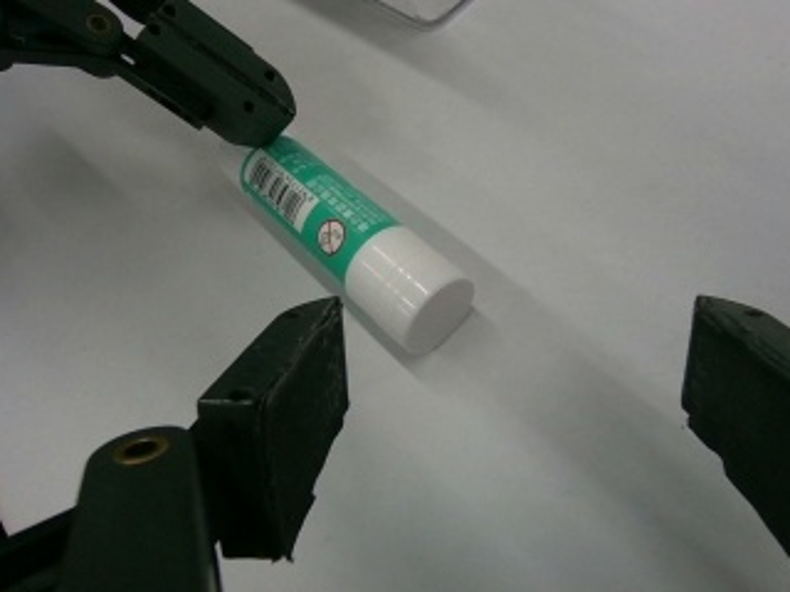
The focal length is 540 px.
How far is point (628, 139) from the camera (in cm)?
17.4
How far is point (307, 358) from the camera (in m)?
0.081
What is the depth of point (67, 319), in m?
0.181
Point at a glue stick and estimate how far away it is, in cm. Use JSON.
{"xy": [403, 284], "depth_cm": 13.9}
